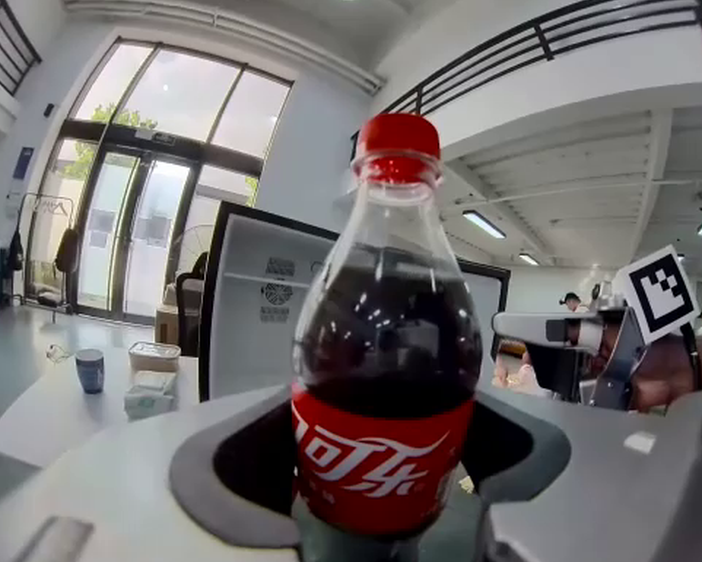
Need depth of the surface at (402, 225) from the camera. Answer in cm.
Roughly 7.7 centimetres.
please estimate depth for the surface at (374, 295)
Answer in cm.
That's 6.9 centimetres.
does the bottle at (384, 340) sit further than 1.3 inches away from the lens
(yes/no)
Yes.
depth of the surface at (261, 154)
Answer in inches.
119.8 inches from the camera.
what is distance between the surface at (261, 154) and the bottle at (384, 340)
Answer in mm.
Best guess: 3843 millimetres.
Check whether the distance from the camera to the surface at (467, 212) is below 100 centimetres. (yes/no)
No.
